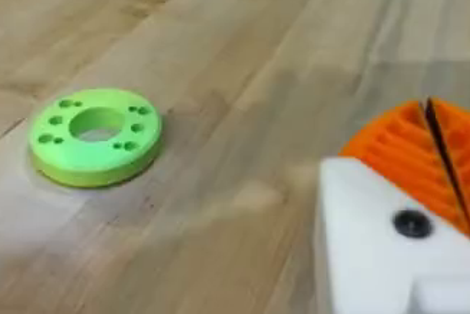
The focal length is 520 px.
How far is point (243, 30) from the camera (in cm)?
53.3
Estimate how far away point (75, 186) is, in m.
0.35
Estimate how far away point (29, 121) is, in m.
0.40
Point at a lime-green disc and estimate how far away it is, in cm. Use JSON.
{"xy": [97, 130], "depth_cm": 39.2}
